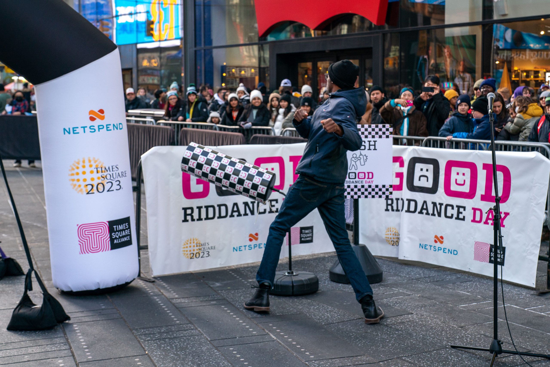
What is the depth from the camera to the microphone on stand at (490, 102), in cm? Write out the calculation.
Edges: (487, 94), (489, 112)
Real size across the view ≈ 12.6 cm
Apparent size = √((489 − 487)² + (112 − 94)²) = 18 px
Focal length ≈ 630 px
Distance = focal length × real size / apparent size = 630 × 12.6 / 18 = 441.0 cm
